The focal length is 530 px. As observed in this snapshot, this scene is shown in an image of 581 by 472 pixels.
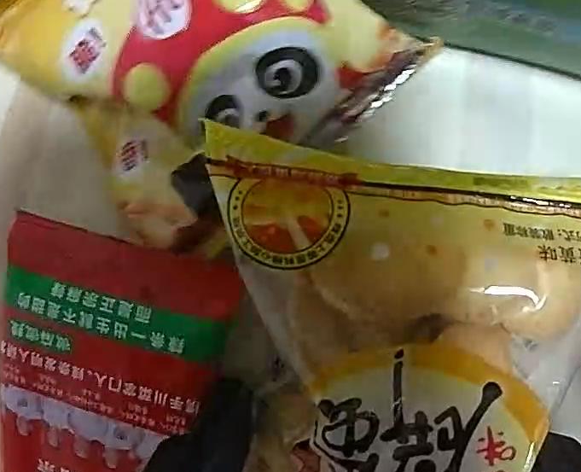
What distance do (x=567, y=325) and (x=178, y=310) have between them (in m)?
0.09

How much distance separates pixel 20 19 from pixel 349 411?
0.434 feet

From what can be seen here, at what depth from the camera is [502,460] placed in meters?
0.08

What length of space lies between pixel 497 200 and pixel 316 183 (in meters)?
0.03

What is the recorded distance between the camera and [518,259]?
0.08m

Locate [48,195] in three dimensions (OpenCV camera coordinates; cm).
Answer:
(-7.6, -1.3, 15.2)

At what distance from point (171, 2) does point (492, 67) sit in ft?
0.30

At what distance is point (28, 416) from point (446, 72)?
159 mm

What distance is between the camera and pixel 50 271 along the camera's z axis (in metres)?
0.14

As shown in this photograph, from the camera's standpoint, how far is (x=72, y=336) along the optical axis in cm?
13.5

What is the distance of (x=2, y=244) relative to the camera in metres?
0.15

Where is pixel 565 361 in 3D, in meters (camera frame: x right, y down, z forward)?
(0.047, 0.022, 0.081)

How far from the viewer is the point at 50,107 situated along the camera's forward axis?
0.505 feet

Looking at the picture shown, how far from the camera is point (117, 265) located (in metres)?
0.13

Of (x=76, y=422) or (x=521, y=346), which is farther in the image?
(x=76, y=422)

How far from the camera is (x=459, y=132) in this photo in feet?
0.47

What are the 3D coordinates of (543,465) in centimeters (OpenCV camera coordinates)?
(4.3, 4.1, 7.9)

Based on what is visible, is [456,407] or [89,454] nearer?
[456,407]

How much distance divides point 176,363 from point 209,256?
0.095 feet

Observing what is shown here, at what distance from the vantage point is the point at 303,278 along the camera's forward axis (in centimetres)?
8.8

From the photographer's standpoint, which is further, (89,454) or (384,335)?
(89,454)
